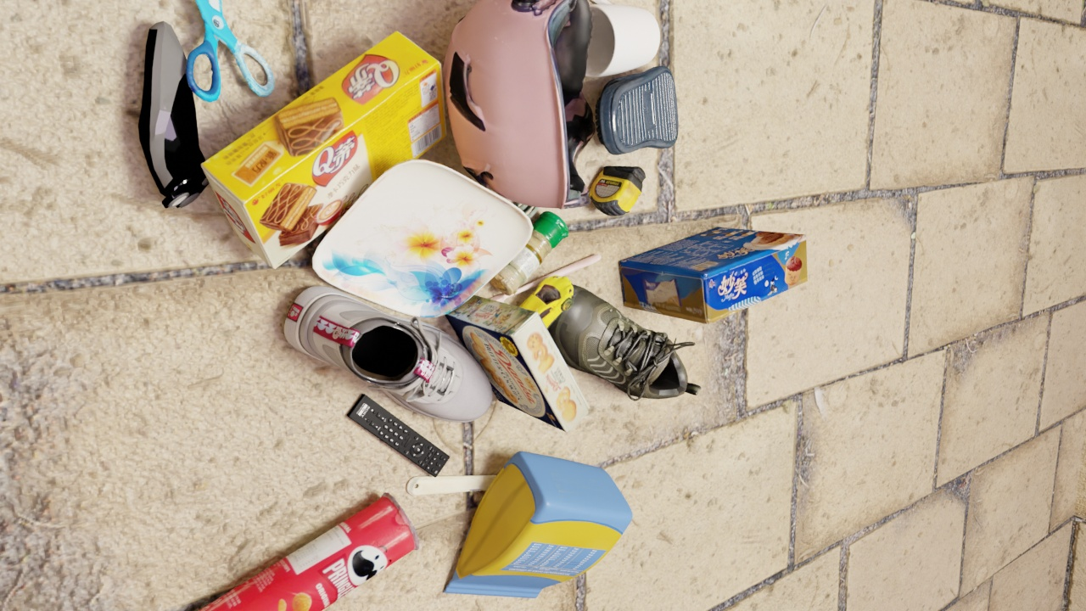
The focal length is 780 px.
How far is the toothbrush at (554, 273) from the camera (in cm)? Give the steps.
Opposite edges: (494, 300), (601, 255)
Actual size across the view ≈ 14.5 cm
Size in the image = √((601 - 494)² + (300 - 255)²) = 116 px
Distance = focal length × actual size / size in the image = 780 × 14.5 / 116 = 97.5 cm
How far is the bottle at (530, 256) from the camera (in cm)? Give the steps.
Opposite edges: (559, 217), (496, 289)
Actual size across the view ≈ 11.5 cm
Size in the image = √((559 - 496)² + (289 - 217)²) = 96 px
Distance = focal length × actual size / size in the image = 780 × 11.5 / 96 = 93.4 cm
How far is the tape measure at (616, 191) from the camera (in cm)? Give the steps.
Opposite edges: (588, 190), (641, 190)
Actual size across the view ≈ 6.6 cm
Size in the image = 641 - 588 = 53 px
Distance = focal length × actual size / size in the image = 780 × 6.6 / 53 = 97.1 cm
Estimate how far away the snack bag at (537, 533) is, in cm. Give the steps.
Opposite edges: (471, 521), (630, 521)
Actual size across the view ≈ 20.0 cm
Size in the image = 630 - 471 = 159 px
Distance = focal length × actual size / size in the image = 780 × 20.0 / 159 = 98.1 cm
